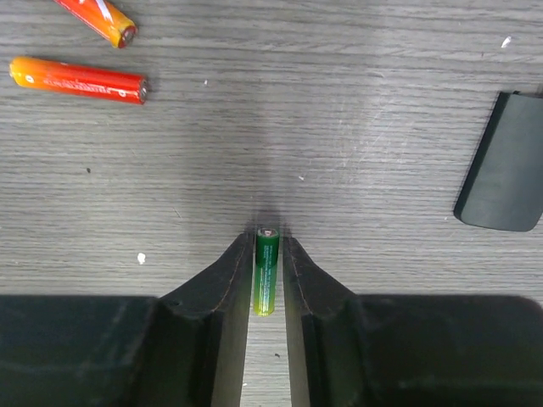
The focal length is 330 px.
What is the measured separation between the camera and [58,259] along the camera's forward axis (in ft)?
0.496

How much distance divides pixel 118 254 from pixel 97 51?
0.280ft

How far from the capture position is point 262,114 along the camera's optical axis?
0.129 metres

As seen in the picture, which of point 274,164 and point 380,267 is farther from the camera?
point 380,267

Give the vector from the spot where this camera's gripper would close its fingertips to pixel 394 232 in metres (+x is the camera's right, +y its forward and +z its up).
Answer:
(0.059, 0.003, 0.004)

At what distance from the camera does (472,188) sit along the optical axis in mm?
140

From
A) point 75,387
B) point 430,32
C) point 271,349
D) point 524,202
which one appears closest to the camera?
point 75,387

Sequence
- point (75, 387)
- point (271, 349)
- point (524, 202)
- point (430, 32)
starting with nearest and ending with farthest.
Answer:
1. point (75, 387)
2. point (430, 32)
3. point (524, 202)
4. point (271, 349)

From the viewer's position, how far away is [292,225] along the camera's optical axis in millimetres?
149

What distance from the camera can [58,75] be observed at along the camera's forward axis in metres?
0.112

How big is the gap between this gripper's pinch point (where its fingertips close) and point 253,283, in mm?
23

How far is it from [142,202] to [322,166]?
78 mm

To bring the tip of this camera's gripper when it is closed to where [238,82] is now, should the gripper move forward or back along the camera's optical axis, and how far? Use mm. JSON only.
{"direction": "back", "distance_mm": 25}

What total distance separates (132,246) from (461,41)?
6.20 inches

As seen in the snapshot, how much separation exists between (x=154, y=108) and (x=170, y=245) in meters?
0.061

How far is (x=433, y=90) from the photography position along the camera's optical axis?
0.420 feet

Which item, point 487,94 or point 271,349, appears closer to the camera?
point 487,94

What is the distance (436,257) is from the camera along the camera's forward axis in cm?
15.9

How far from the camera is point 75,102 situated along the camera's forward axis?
0.125 meters

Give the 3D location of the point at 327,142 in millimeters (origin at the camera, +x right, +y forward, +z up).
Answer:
(22, 135, 24)

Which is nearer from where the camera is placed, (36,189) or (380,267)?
(36,189)

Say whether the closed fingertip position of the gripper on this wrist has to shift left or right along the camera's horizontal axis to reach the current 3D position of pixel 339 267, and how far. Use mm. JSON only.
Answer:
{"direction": "right", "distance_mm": 35}

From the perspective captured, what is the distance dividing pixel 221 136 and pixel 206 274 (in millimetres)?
59

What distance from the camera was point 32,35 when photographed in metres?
0.115

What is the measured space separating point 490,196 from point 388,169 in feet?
0.150

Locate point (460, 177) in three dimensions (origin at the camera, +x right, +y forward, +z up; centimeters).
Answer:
(8.1, 14.3, 1.1)

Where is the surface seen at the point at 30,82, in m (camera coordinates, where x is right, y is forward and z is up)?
(-0.083, 0.112, 0.041)
